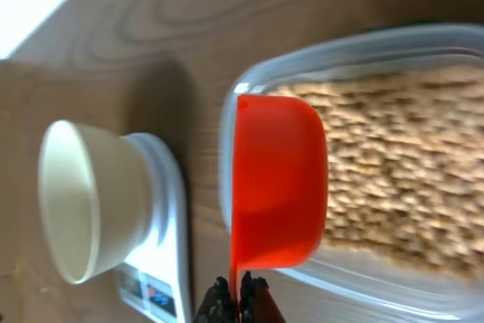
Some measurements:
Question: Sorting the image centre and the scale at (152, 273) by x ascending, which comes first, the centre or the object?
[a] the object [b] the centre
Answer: a

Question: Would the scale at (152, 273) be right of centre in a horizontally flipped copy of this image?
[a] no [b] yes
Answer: b

